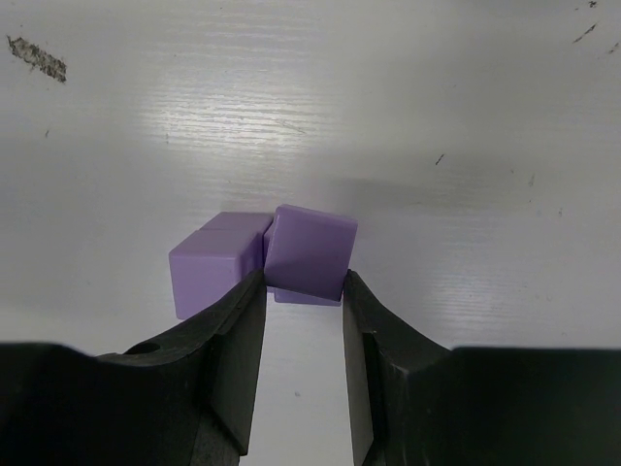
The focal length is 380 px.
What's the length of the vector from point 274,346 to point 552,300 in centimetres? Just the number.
15.7
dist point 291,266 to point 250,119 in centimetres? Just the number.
8.6
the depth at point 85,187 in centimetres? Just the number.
20.5
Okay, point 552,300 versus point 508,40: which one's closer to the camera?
point 508,40
